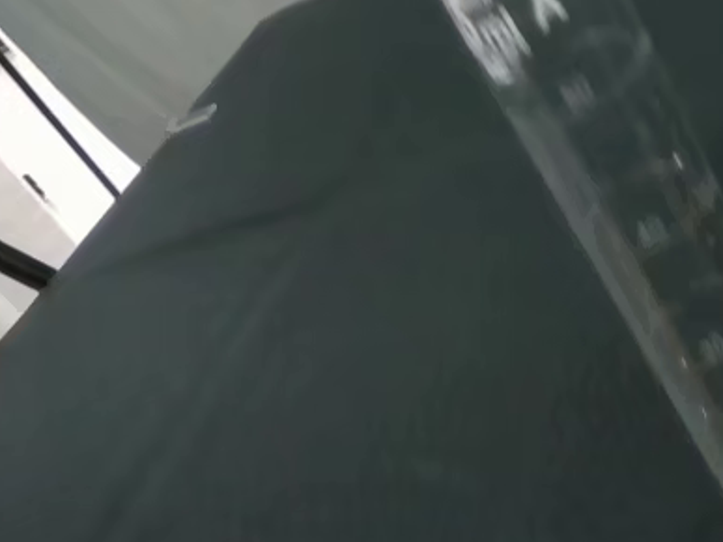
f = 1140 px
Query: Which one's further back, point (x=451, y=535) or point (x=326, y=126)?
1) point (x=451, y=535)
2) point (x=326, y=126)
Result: 2) point (x=326, y=126)
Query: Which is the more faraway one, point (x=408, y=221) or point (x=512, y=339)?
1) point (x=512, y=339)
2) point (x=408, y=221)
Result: 2) point (x=408, y=221)
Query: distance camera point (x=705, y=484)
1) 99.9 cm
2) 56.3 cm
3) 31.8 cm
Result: 3) 31.8 cm
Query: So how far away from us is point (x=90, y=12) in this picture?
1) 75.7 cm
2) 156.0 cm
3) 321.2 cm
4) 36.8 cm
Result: 2) 156.0 cm
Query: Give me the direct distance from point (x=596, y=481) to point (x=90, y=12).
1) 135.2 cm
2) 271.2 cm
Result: 1) 135.2 cm
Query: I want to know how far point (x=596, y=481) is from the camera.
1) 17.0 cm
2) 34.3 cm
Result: 2) 34.3 cm
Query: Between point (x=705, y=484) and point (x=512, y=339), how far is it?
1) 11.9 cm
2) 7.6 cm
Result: 1) 11.9 cm
